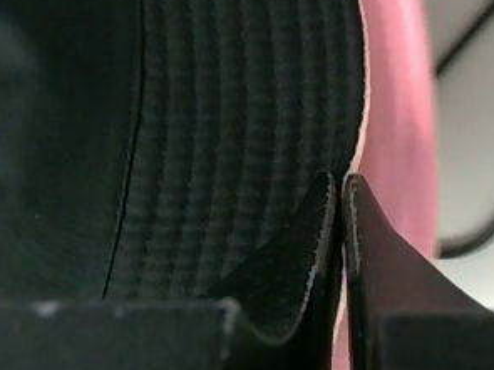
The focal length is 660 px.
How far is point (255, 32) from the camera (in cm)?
16.5
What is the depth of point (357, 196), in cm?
13.0
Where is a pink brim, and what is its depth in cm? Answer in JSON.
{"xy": [397, 163], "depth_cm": 16.0}
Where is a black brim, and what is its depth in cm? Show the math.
Location: (252, 91)
Endpoints: (142, 34), (361, 30)
Size in pixels = √((361 − 142)² + (34 − 30)²) = 219 px
True size ≈ 5.6 cm
Distance = focal length × true size ÷ size in pixels = 660 × 5.6 ÷ 219 = 16.9 cm
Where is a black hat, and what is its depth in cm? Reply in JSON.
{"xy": [87, 66], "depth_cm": 16.5}
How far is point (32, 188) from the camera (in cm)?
16.1
